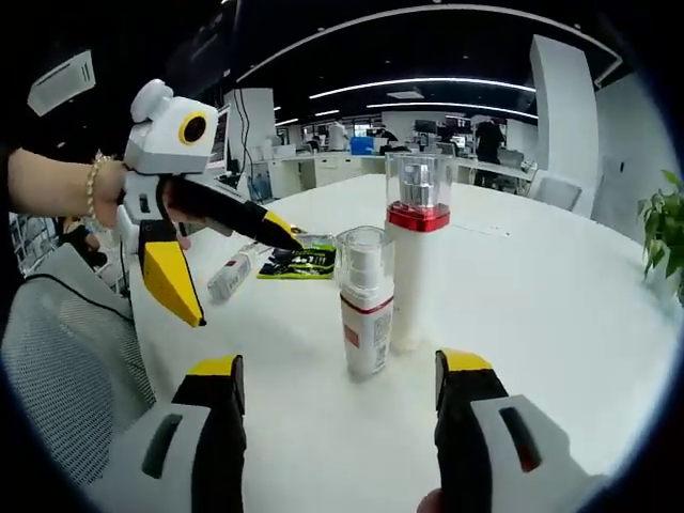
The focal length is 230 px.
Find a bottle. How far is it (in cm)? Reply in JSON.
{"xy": [364, 273], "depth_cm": 12.7}
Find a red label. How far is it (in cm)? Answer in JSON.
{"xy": [350, 333], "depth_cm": 15.1}
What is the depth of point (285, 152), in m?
3.556
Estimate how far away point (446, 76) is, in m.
3.221
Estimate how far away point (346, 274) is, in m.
0.135
